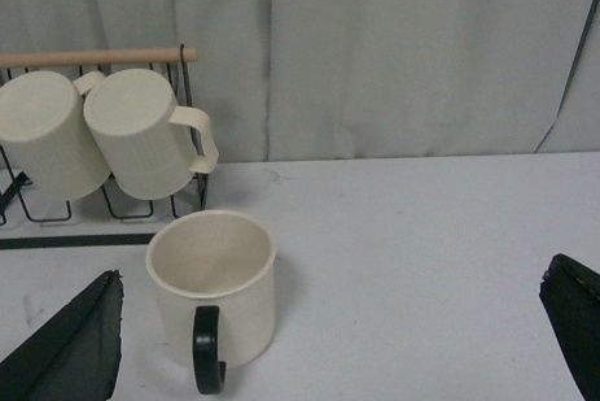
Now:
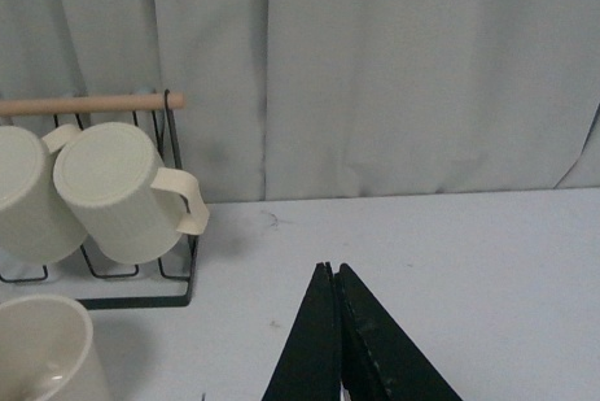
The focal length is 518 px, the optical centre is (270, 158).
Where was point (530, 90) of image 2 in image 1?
[508, 54]
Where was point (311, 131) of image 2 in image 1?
[310, 92]
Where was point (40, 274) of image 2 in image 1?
[65, 214]
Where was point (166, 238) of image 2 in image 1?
[180, 175]
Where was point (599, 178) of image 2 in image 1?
[575, 142]
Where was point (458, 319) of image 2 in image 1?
[441, 255]
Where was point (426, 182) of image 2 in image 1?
[416, 144]
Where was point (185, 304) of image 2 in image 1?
hidden
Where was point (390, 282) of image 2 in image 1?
[381, 225]
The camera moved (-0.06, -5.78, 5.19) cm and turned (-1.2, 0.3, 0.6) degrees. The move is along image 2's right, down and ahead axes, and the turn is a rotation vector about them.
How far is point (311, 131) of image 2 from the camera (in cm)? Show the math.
In image 1: (310, 92)
Lens distortion: small
With the camera's turn undone = (310, 92) rotated by (1.2, -0.3, -0.6) degrees = (307, 81)
Disparity in y = 81 - 131 = -50 px
Pixels from centre = 81 - 158 = -77 px
Depth = (focal length · move down - pixels from centre · move ahead) / disparity = (518 · (-5.78) - (-77) · 5.19) / (-50) = (-2994.04 - (-399.63)) / (-50) = -2594.41 / (-50) = 51.9 cm
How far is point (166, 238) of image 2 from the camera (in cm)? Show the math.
In image 1: (180, 175)
Lens distortion: small
With the camera's turn undone = (180, 175) rotated by (1.2, -0.3, -0.6) degrees = (177, 165)
Disparity in y = 165 - 238 = -73 px
Pixels from centre = 165 - 158 = 7 px
Depth = (focal length · move down - pixels from centre · move ahead) / disparity = (518 · (-5.78) - 7 · 5.19) / (-73) = (-2994.04 - 36.33) / (-73) = -3030.37 / (-73) = 41.5 cm
